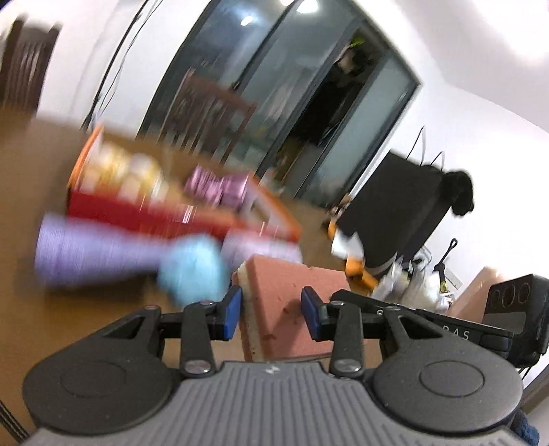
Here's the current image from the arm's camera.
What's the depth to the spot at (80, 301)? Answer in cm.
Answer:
roughly 18.0 cm
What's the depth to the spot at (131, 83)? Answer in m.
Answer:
roughly 1.370 m
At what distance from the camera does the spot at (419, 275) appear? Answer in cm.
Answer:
roughly 50.4 cm
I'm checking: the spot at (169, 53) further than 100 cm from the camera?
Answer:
yes
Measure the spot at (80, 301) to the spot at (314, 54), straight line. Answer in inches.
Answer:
roughly 95.3 in
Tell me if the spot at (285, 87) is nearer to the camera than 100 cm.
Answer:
no
